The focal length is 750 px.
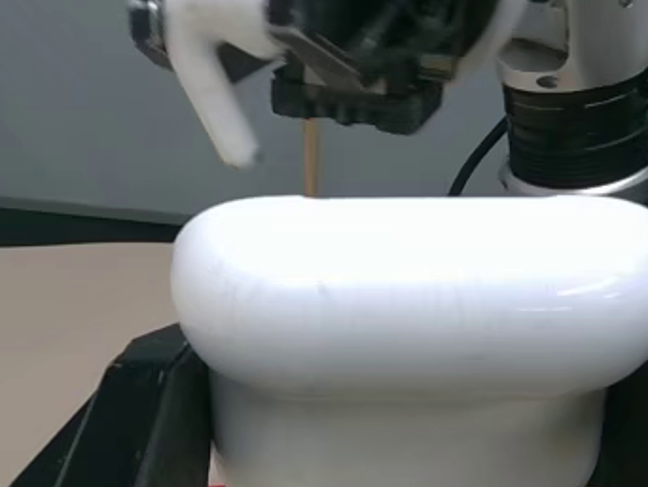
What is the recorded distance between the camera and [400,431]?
8.5 cm

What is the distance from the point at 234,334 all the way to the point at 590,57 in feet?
0.80

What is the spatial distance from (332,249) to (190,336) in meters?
0.02

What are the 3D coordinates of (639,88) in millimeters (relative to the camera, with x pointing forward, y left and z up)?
(287, -120, 59)

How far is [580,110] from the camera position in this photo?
0.955ft

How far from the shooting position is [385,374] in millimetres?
75

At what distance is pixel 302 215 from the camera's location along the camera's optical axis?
7.7 cm

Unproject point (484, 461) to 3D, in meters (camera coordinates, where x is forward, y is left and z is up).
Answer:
(0.086, -0.019, -0.026)

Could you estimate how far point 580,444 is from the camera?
0.09 m

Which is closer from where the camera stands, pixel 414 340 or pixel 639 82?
pixel 414 340

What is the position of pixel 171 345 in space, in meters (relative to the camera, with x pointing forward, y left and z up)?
(0.084, 0.017, -0.012)

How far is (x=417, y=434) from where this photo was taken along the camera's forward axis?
0.280 ft

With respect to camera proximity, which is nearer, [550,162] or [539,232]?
[539,232]

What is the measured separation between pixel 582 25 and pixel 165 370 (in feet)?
0.78

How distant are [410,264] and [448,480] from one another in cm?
3.1

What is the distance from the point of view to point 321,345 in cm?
7.3

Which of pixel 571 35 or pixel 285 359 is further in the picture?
pixel 571 35

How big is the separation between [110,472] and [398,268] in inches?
1.29

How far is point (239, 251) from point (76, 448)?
0.02 meters

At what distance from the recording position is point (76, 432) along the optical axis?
7.0 cm

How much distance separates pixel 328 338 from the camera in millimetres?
72
